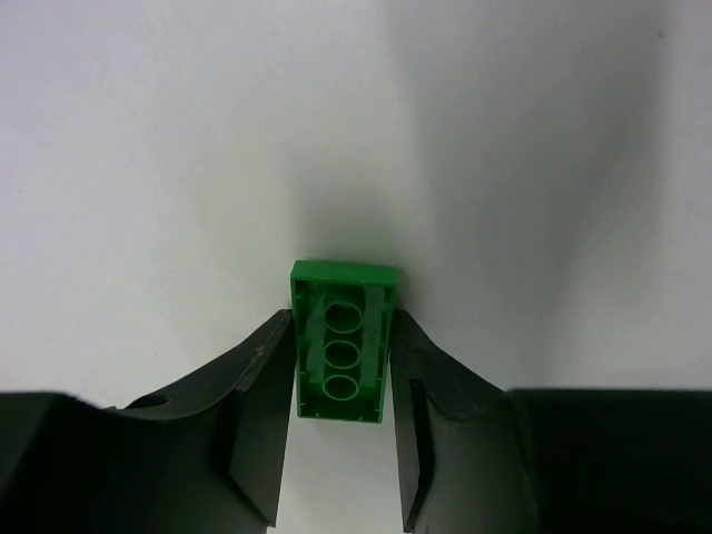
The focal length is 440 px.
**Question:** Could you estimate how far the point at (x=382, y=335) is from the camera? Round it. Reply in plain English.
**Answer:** The range from the camera to the point at (x=382, y=335) is 0.14 m.

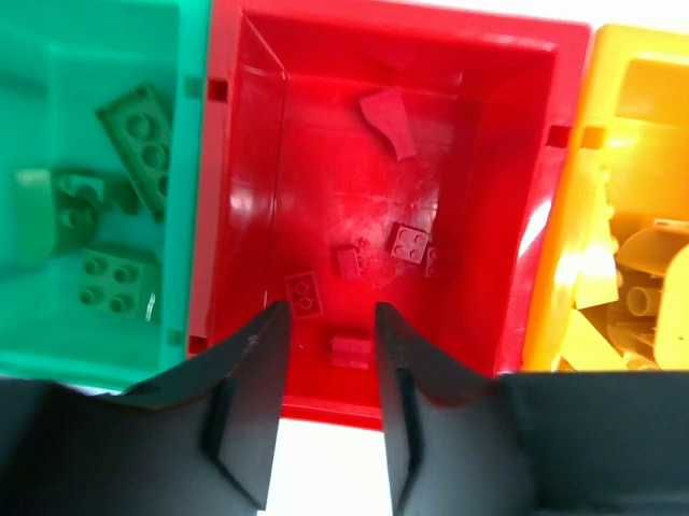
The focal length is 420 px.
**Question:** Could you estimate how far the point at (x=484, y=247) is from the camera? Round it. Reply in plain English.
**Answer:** The range from the camera to the point at (x=484, y=247) is 0.17 m.

